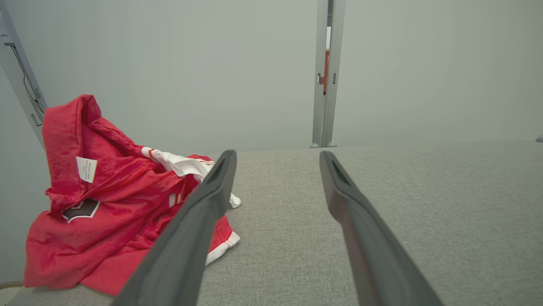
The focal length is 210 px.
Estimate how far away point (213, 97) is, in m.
0.717
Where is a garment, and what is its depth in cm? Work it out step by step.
Pixel: (106, 212)
Endpoints: (50, 287), (129, 138)
Size in pixels = √((129 − 50)² + (287 − 138)²) = 169 px
True size ≈ 18.2 cm
Depth = focal length × true size ÷ size in pixels = 210 × 18.2 ÷ 169 = 22.6 cm
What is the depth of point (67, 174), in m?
0.233
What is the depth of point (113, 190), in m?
0.243
